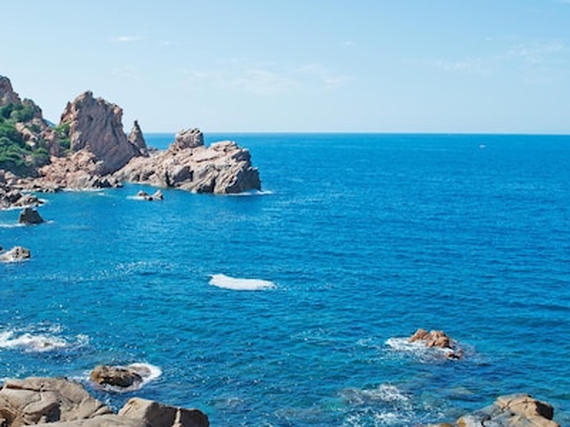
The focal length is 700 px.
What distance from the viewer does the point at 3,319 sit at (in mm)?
54937

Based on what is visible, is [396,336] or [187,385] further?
[396,336]

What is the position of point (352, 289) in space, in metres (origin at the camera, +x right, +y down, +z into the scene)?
(6.39, 7.25, 66.43)

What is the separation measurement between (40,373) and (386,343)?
24.2 metres

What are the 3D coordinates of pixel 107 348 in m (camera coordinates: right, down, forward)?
(-12.66, 9.62, 49.22)

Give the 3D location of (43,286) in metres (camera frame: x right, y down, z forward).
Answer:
(-22.96, 6.99, 65.36)

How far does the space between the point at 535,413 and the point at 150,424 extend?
2072 centimetres

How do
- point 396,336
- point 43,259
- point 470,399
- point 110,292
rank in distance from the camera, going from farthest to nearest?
point 43,259
point 110,292
point 396,336
point 470,399

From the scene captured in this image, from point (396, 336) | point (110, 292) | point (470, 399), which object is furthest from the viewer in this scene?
point (110, 292)

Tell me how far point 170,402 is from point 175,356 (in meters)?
7.68

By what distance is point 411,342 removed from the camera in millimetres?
51038

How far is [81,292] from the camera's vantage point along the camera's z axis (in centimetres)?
6390

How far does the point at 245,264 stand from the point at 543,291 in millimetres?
30795

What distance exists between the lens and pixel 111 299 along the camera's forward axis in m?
61.7

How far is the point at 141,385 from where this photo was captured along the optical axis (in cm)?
4274

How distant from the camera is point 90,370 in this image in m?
44.7

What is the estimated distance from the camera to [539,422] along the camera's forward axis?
3703 centimetres

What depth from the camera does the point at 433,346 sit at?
164ft

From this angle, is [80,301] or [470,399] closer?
[470,399]

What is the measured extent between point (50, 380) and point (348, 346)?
23192 mm

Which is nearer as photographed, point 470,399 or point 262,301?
point 470,399

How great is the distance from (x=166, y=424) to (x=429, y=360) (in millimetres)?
22446

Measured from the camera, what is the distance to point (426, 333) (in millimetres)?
51442
